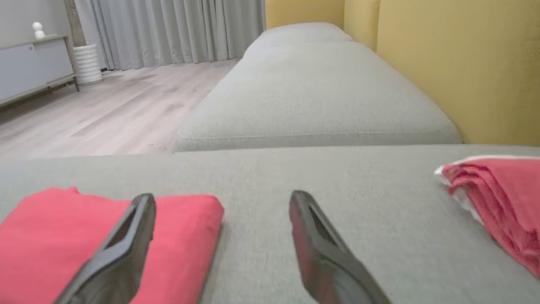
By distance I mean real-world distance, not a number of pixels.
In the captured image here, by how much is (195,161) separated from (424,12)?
778 mm

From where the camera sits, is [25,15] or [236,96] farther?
[25,15]

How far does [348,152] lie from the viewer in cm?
44.4

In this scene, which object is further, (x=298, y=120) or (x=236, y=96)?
(x=236, y=96)

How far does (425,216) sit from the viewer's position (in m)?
0.30

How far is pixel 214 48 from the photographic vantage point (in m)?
3.69

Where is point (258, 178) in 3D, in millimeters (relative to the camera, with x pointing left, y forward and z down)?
(13, 371, 30)

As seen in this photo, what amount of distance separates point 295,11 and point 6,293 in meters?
2.75

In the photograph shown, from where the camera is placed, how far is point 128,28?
11.955ft

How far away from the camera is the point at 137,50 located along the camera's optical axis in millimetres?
3735

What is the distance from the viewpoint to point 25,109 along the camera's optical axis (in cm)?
239.0

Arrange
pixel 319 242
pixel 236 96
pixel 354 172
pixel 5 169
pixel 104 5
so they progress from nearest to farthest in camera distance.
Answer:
pixel 319 242 < pixel 354 172 < pixel 5 169 < pixel 236 96 < pixel 104 5

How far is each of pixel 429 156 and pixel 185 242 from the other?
0.33m

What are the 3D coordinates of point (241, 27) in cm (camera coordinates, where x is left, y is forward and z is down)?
(31.7, 358.9, -131.3)

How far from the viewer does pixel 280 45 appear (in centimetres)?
154.6

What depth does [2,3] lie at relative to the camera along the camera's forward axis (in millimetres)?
2384

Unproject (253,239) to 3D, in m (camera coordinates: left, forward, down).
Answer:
(0.014, 0.273, 0.073)

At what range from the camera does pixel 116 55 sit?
3.76 meters

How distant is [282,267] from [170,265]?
0.08 m

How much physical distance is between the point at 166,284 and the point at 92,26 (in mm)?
4211

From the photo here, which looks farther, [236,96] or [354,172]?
[236,96]

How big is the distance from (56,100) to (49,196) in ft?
9.44

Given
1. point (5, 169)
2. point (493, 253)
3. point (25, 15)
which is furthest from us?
point (25, 15)
